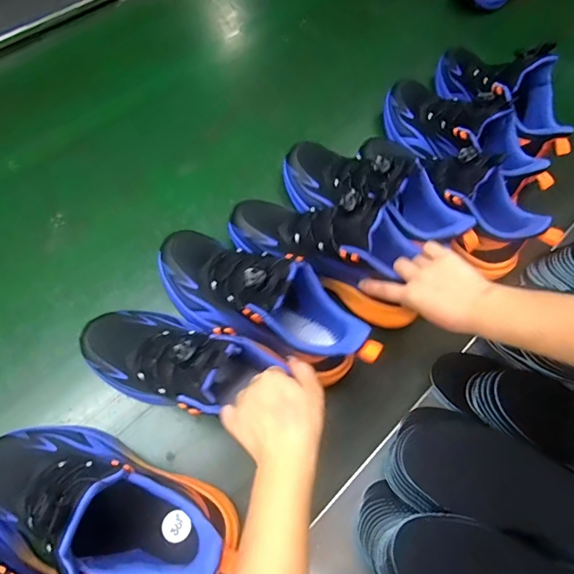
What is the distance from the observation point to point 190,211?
23.56 inches

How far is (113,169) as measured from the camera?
23.98 inches

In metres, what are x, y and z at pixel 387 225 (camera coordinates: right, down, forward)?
(0.117, -0.072, 0.496)

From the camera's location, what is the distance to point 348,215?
1.501 feet

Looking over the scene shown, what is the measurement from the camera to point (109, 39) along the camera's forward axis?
0.732 metres

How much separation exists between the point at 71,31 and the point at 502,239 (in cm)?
76.7

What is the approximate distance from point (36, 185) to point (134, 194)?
0.132m

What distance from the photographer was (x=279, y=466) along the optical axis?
0.309 meters

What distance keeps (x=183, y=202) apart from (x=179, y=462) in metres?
0.339

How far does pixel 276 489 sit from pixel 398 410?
246 mm

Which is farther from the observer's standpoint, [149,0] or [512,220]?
[149,0]

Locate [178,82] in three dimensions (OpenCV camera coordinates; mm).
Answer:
(-180, -338, 706)

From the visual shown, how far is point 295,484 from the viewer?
29.7 centimetres

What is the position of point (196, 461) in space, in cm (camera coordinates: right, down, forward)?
(-10.0, 19.1, 46.8)

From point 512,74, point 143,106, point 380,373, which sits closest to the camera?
point 380,373

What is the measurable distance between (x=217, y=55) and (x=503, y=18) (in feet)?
1.979

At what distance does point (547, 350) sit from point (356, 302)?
22.2 centimetres

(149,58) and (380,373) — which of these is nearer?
(380,373)

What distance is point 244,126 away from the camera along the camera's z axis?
0.669 m

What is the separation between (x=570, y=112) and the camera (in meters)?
0.891

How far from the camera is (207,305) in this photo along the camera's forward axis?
48.6cm

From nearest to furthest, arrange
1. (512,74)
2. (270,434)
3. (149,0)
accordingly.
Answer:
(270,434) < (512,74) < (149,0)

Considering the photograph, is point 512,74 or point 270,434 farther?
point 512,74
